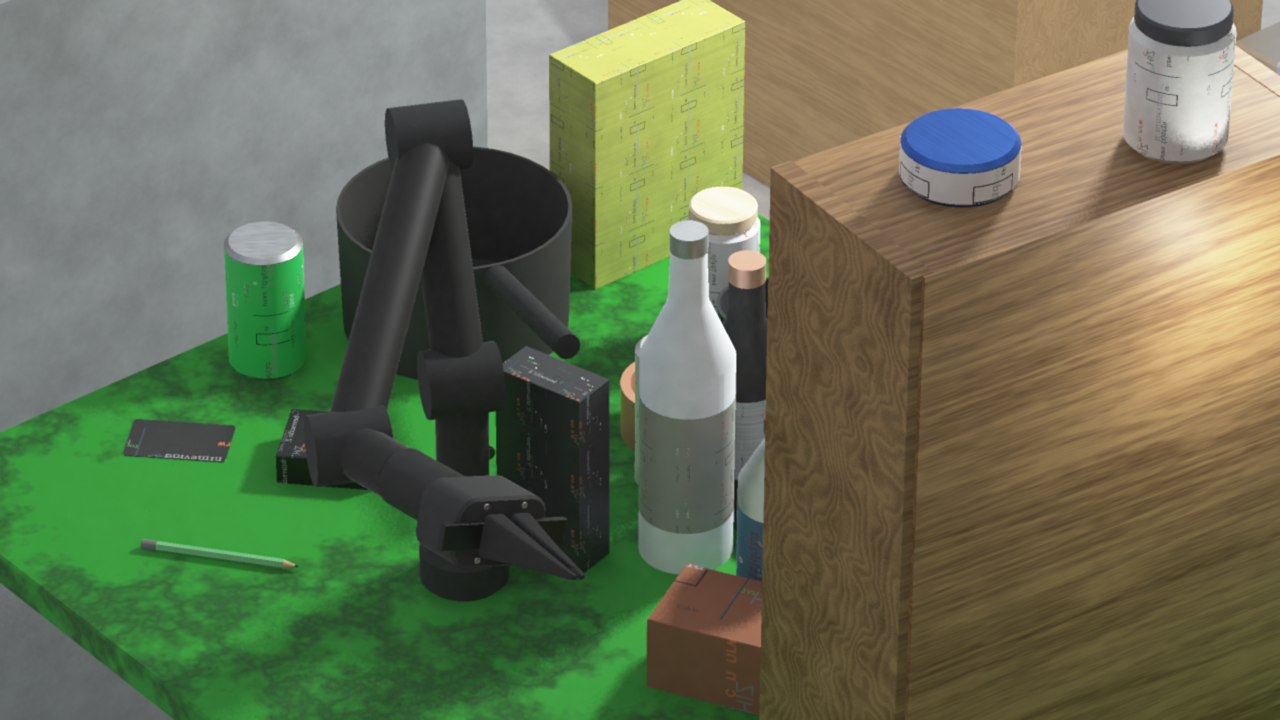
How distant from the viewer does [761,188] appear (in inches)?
250.86

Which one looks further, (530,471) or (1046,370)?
(530,471)

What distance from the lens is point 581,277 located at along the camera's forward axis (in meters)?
4.62

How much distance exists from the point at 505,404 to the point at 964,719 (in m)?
0.53

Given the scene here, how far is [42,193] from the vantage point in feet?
15.39

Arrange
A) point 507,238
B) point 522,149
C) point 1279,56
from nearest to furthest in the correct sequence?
point 507,238 < point 1279,56 < point 522,149

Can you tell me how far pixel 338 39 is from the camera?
4.85m

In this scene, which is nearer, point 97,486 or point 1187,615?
point 1187,615

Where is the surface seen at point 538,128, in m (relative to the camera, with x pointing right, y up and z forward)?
(-0.124, 0.282, 6.486)

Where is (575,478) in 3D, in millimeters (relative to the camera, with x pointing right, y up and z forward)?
(-51, -94, 4205)

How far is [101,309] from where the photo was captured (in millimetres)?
4801

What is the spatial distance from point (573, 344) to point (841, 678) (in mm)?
508

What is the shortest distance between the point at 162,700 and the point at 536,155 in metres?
2.35

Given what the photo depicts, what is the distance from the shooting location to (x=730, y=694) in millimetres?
4105

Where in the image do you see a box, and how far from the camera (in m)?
[645,131], 4.565 m

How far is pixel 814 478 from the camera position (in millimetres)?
3841

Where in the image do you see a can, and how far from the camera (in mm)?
[265, 300], 4443 mm

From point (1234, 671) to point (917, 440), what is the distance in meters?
0.44

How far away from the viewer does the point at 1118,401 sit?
149.96 inches
